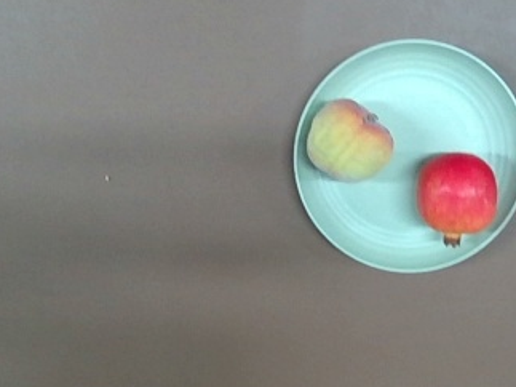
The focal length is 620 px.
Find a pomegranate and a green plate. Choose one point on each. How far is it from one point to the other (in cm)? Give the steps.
Pomegranate: at (457, 186), depth ≈ 54.3 cm
Green plate: at (435, 95), depth ≈ 59.7 cm
Gap across the image ≈ 9.2 cm
Depth gap = 59.7 − 54.3 = 5.4 cm
Straight-line distance = √(gap across the image² + depth gap²) = √(9.2² + 5.4²) = 10.7 cm
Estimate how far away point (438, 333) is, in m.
0.66
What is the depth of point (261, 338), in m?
0.69
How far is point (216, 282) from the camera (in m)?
0.68
